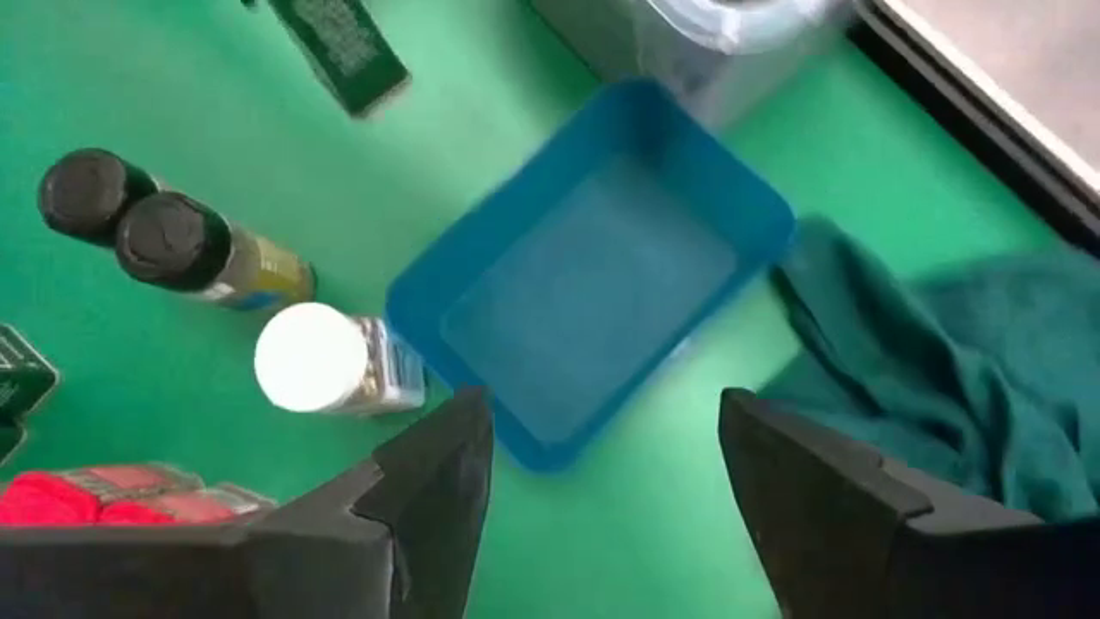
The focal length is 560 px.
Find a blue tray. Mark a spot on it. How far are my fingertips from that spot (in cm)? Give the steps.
Where the fingertips would meet: at (610, 406), depth ≈ 10.9 cm
Blue tray: at (585, 274), depth ≈ 34.2 cm
Ahead = object depth - fingertip depth = 34.2 - 10.9 = 23.3 cm
Right of the fingertips ≈ 0.7 cm
Down from the fingertips ≈ -4.1 cm
Total distance = √(ahead² + right² + down²) = √(23.3² + 0.7² + (-4.1)²) = 23.7 cm
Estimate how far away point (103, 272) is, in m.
0.369
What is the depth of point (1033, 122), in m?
0.320
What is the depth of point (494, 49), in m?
0.380
